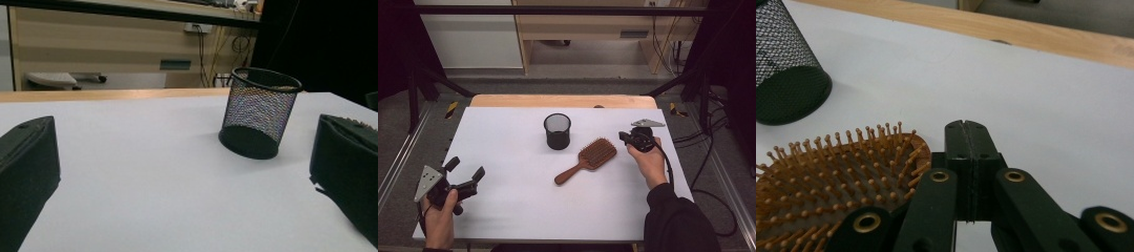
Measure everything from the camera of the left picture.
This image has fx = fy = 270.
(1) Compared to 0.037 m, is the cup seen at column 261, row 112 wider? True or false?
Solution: True.
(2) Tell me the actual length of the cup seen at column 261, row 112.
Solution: Approximately 0.124 m.
